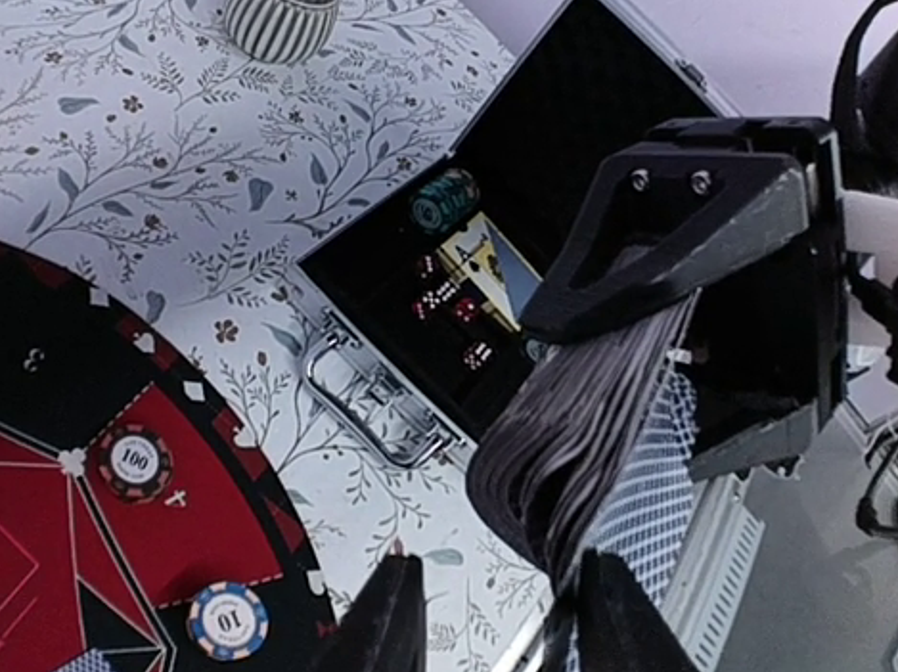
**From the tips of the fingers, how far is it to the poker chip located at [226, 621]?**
About 258 millimeters from the poker chip located at [226, 621].

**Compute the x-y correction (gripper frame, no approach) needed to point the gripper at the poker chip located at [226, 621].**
The sideways and vertical offset from the gripper's axis to the poker chip located at [226, 621] is 136 millimeters to the left and 195 millimeters down.

